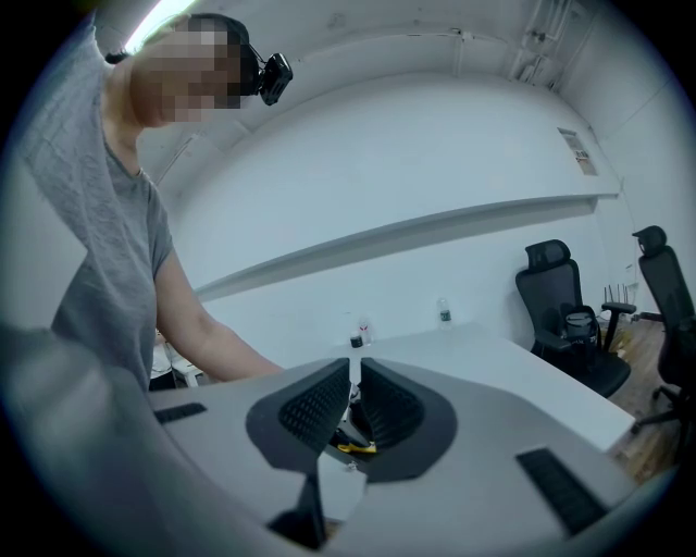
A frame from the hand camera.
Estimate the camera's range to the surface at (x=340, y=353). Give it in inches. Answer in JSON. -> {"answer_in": 41.3}
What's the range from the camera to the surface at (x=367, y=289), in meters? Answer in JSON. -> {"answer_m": 1.120}
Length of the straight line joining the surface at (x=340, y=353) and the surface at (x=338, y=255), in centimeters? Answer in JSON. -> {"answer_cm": 68.2}
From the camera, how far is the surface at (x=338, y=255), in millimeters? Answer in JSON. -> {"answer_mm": 1168}
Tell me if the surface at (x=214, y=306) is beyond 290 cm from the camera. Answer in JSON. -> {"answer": false}
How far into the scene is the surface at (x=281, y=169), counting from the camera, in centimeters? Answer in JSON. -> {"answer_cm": 115.9}
